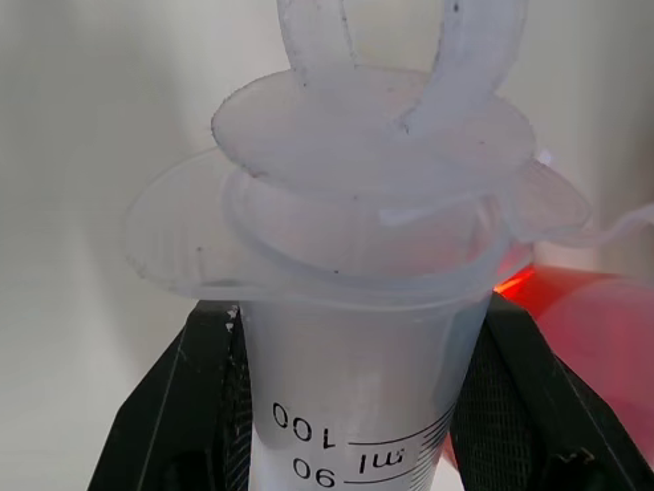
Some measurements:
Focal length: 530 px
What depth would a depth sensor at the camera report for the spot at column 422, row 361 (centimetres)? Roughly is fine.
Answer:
About 7 centimetres.
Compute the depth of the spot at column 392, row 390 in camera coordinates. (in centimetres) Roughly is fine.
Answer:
About 7 centimetres.
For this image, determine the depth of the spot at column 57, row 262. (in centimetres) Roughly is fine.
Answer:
About 14 centimetres.
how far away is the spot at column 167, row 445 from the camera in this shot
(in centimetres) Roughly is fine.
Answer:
About 6 centimetres.
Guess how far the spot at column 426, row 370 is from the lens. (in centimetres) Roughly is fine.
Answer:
About 7 centimetres.
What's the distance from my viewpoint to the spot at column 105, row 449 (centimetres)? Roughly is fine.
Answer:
About 6 centimetres.
